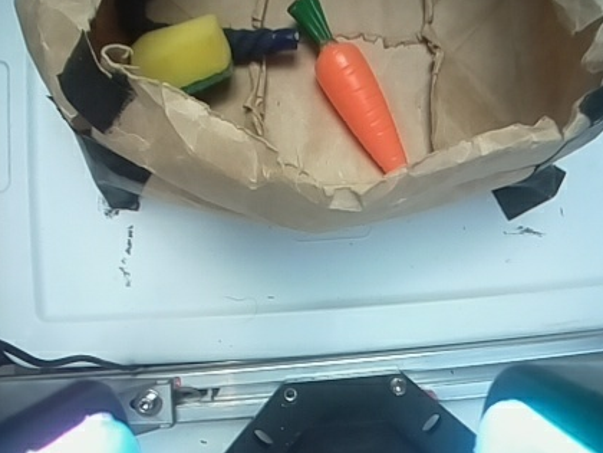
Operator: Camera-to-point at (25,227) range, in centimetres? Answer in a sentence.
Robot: In camera coordinates, the point at (25,227) has a depth of 28.3 centimetres.
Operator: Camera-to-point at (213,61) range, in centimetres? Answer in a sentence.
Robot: In camera coordinates, the point at (213,61) has a depth of 25.5 centimetres.
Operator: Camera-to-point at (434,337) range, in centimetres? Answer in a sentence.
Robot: In camera coordinates, the point at (434,337) has a depth of 27.6 centimetres.
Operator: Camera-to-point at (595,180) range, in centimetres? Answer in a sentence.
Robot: In camera coordinates, the point at (595,180) has a depth of 28.3 centimetres.
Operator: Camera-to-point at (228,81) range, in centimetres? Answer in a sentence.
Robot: In camera coordinates, the point at (228,81) has a depth of 28.6 centimetres.
